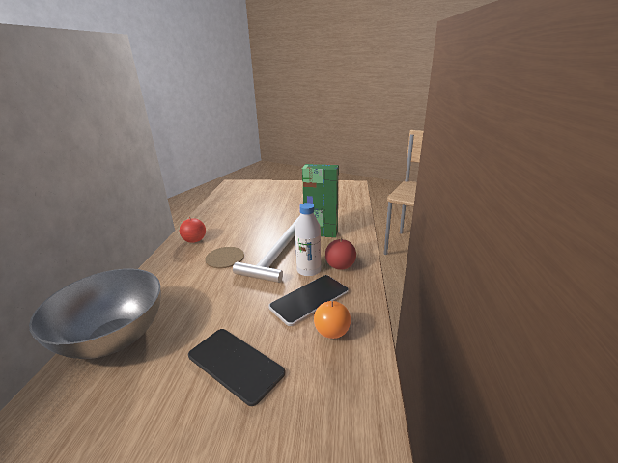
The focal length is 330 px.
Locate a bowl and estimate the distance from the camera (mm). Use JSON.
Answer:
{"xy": [98, 313], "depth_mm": 627}

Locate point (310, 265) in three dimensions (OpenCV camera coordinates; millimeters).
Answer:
(3, 75, 729)

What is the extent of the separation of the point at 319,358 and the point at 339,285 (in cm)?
18.5

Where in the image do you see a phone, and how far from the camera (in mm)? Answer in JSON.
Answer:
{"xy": [237, 366], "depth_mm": 521}

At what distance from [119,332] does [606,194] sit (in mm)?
648

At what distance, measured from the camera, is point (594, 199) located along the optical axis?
0.37m

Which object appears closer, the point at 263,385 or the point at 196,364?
the point at 263,385

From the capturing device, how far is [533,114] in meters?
0.50

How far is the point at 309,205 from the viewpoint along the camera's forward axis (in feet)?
2.27

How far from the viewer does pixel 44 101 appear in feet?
2.73

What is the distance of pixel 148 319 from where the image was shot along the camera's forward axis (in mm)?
547

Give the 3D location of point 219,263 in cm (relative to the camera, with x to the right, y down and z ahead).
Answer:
(-21.0, 7.6, 78.9)

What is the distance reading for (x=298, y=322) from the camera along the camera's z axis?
611 millimetres

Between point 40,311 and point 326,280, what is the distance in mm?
507

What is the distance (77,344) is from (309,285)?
402mm

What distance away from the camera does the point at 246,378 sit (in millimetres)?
500

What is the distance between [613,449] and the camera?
0.34m

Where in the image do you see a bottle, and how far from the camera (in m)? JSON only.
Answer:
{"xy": [307, 241], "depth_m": 0.701}

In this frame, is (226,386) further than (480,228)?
No

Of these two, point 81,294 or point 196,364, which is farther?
point 81,294
